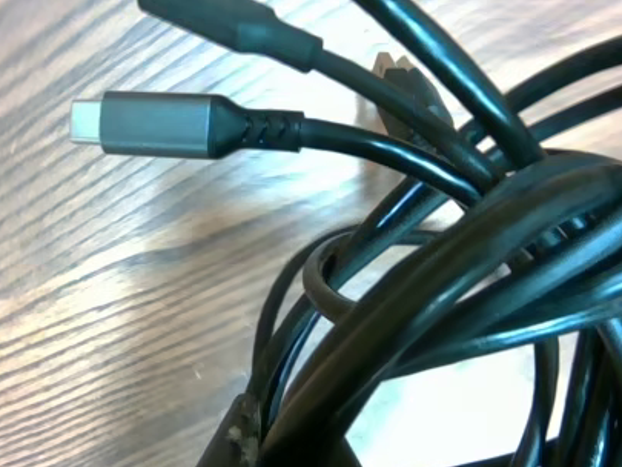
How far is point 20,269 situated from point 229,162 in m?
0.10

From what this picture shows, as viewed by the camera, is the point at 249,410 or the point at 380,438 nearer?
the point at 249,410

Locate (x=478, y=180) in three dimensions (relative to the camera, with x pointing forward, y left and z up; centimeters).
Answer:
(10.0, -3.3, 1.0)

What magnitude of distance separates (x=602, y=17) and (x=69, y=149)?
23.5 cm

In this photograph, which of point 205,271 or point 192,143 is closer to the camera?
point 192,143

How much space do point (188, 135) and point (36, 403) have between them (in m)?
0.17

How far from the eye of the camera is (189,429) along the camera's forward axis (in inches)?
8.27

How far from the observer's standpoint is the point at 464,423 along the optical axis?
221 millimetres

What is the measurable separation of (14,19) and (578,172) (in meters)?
0.22

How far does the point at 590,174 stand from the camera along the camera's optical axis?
3.01 inches

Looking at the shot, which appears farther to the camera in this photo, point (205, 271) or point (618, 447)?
point (205, 271)

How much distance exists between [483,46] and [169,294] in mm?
170

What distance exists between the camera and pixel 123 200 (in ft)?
0.68

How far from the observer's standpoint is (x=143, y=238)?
207 millimetres

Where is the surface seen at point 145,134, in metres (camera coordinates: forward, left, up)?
(0.099, 0.033, 0.020)

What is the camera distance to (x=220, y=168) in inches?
8.22

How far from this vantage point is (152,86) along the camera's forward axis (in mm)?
206

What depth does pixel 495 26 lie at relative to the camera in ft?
0.71

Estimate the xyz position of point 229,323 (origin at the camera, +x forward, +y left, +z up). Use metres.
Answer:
(0.211, 0.035, -0.038)

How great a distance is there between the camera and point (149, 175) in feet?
0.68
